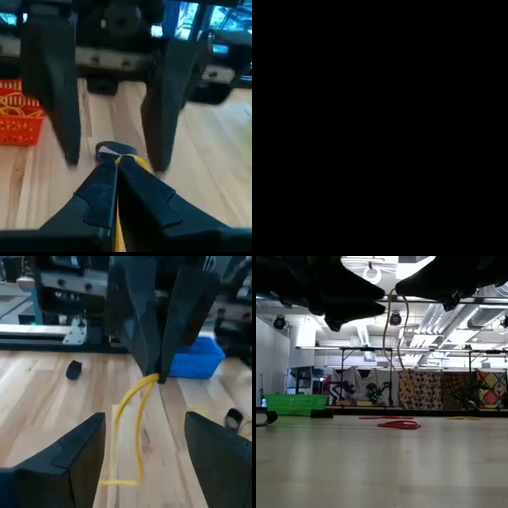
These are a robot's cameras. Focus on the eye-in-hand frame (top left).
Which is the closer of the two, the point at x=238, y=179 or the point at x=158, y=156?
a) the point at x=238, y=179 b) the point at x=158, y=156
b) the point at x=158, y=156
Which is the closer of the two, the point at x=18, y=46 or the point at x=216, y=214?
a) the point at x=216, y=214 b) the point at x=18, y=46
b) the point at x=18, y=46
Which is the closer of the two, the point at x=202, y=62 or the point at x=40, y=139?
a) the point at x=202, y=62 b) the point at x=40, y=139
a) the point at x=202, y=62
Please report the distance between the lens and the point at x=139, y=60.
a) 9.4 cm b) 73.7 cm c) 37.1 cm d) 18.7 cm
d) 18.7 cm
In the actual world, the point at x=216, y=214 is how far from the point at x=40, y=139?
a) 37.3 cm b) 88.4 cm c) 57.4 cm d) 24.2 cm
d) 24.2 cm
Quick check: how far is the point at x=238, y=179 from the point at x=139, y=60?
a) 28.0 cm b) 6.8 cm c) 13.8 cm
a) 28.0 cm
